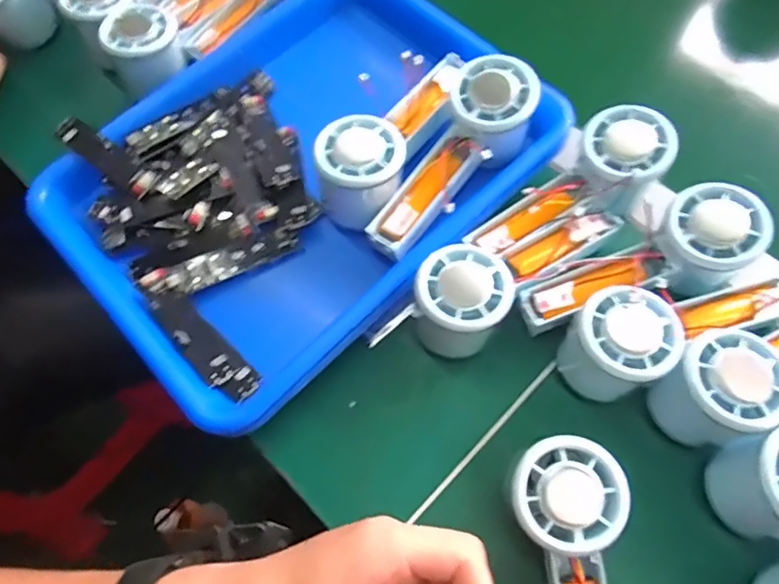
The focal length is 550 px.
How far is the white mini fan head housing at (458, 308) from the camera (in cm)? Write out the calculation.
Opposite edges: (462, 243), (462, 358)
Actual span ≈ 7.5 cm
Apparent span = 358 - 243 = 115 px
Distance from the camera = focal length × actual span / apparent span = 550 × 7.5 / 115 = 35.9 cm
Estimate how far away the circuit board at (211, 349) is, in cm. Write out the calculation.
Opposite edges: (150, 294), (248, 398)
Actual span ≈ 9.5 cm
Apparent span = √((248 - 150)² + (398 - 294)²) = 143 px
Distance from the camera = focal length × actual span / apparent span = 550 × 9.5 / 143 = 36.5 cm
